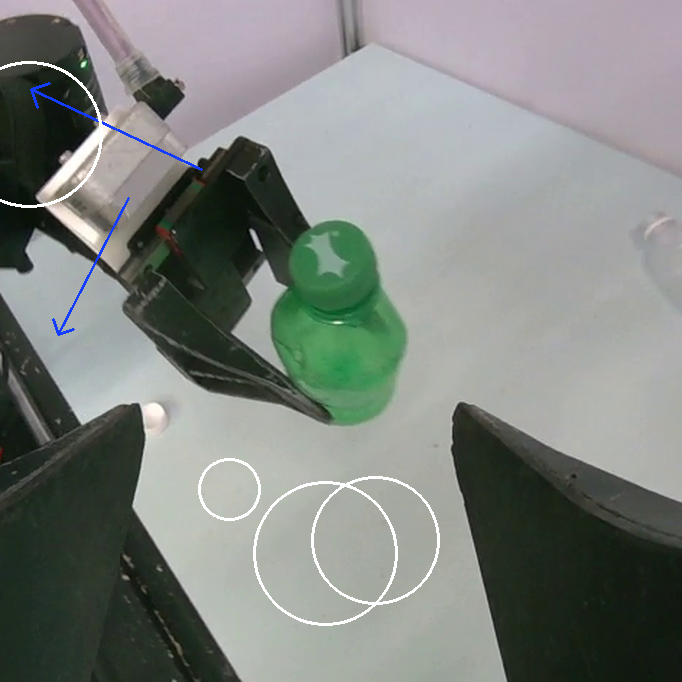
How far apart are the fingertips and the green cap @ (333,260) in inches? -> 2.5
